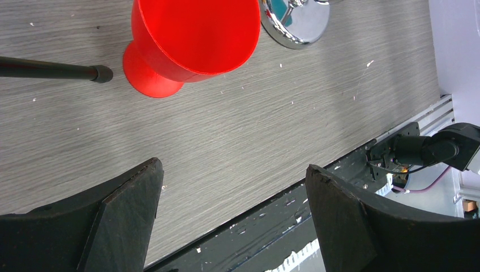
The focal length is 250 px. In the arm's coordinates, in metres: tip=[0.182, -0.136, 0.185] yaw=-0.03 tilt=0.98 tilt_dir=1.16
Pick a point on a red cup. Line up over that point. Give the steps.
Red cup: at (195, 35)
Spot straight below the gripper: (167, 152)
Offset right in the image: about 0.001 m
Offset up in the image: about 0.109 m
Image right, in the arm's axes = (cos(yaw), sin(yaw)) = (cos(-0.03), sin(-0.03)) = (1.000, -0.030)
Image up, in the arm's axes = (-sin(yaw), cos(yaw)) = (0.030, 1.000)
Move = offset right * image right + offset up * image up = 0.001 * (1.000, -0.030) + 0.109 * (0.030, 1.000) = (0.004, 0.109) m
New position = tip + move = (0.182, -0.136) + (0.004, 0.109) = (0.186, -0.027) m
Distance to move = sqrt(0.004^2 + 0.109^2) = 0.109 m
Lined up before the move (within 0.02 m)? 0.109 >= 0.02, so no
